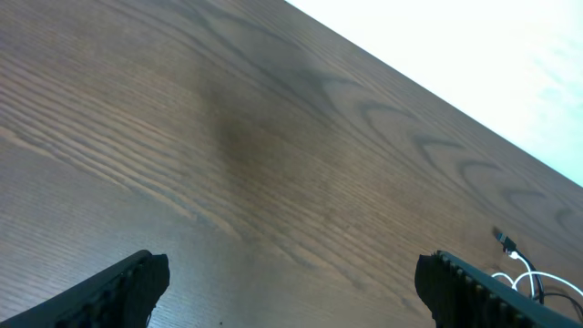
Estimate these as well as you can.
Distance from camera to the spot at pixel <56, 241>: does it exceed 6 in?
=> yep
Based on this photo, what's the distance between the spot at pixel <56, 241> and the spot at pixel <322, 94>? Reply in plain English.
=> Straight-line distance, the spot at pixel <56, 241> to the spot at pixel <322, 94>: 14.5 in.
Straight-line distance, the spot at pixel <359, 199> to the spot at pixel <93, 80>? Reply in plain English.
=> The estimated distance from the spot at pixel <93, 80> to the spot at pixel <359, 199> is 14.6 in.
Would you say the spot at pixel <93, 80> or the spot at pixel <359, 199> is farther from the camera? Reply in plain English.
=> In terms of distance to the camera, between the spot at pixel <93, 80> and the spot at pixel <359, 199> the larger belongs to the spot at pixel <359, 199>.
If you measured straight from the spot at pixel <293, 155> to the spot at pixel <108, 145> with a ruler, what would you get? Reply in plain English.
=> Taking depth into account, the spot at pixel <293, 155> and the spot at pixel <108, 145> are 8.8 in apart.
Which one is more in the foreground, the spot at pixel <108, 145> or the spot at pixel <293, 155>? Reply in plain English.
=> In this photo, of the spot at pixel <108, 145> and the spot at pixel <293, 155>, the one closer to the camera is the spot at pixel <108, 145>.
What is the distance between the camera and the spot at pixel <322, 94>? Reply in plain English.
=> The spot at pixel <322, 94> sits 17.4 in from the camera.
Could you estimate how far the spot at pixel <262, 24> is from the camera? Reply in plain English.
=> The spot at pixel <262, 24> is at a depth of 17.2 in.
